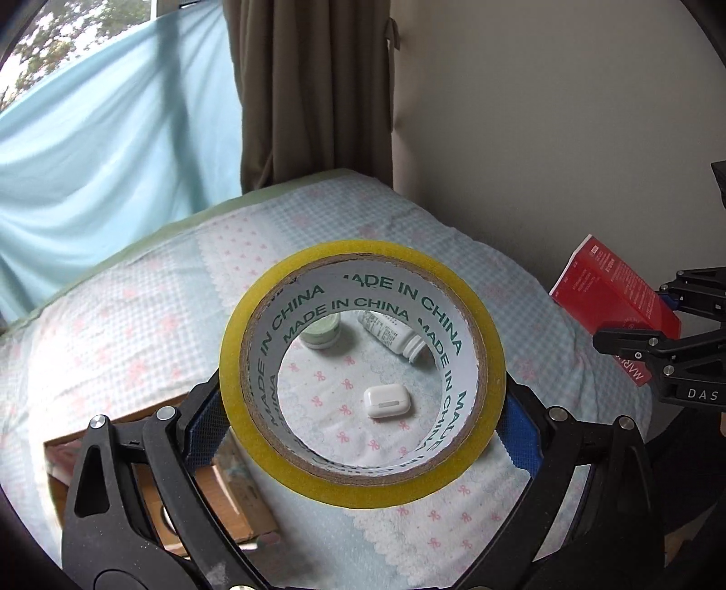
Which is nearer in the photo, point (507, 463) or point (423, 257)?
point (423, 257)

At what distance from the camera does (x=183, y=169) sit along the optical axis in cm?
72.3

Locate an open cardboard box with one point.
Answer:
(218, 503)

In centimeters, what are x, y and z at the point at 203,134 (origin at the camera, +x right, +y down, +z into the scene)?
(-51.4, -45.7, 69.9)

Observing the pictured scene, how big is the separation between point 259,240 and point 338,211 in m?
0.193

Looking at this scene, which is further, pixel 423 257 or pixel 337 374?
pixel 337 374

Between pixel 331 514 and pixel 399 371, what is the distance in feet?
0.710

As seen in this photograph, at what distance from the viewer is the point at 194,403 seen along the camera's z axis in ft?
0.237

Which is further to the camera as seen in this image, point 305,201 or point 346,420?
point 305,201

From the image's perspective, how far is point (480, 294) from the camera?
469 millimetres

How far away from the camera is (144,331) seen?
383 mm

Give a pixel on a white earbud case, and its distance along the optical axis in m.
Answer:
(386, 401), 0.328 m

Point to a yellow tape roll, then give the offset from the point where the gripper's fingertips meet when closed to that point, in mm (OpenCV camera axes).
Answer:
(492, 363), offset (44, -5, -45)

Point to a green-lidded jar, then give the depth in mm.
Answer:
(321,332), 374 mm

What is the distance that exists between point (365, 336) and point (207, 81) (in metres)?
0.859

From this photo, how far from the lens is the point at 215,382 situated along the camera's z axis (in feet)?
0.277

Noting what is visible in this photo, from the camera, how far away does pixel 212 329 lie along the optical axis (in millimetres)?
404

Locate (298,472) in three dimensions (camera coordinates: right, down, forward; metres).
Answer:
(-0.019, 0.055, 0.063)

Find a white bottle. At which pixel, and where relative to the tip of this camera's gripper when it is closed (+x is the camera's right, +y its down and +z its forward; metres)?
(389, 334), offset (0.035, 0.042, 0.244)

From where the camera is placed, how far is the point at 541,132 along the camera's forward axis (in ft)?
1.556

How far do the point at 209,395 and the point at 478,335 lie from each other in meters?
0.095

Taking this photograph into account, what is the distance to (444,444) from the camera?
0.072m
